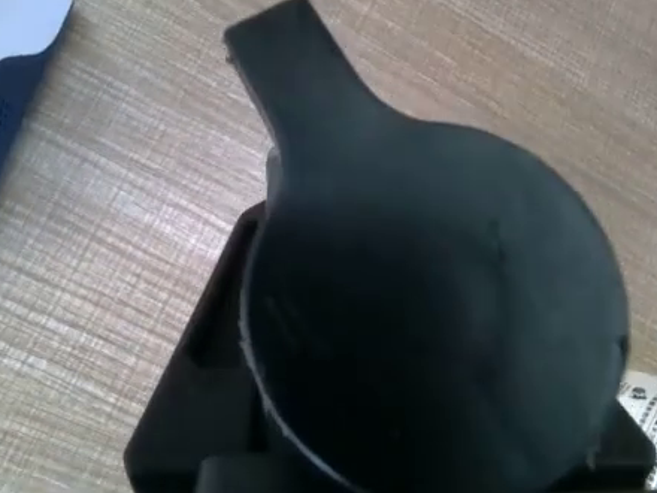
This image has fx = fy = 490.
distance camera pixel (596, 44)
=> Measured from the camera, pixel (596, 44) is 0.214 m away.
depth from camera for pixel (368, 67)
=> In camera coordinates, pixel (368, 67) has a depth of 0.189 m.
Depth of pixel (359, 38) from the viewer?
=> The distance from the camera to pixel (359, 38) comes out to 0.189 m.
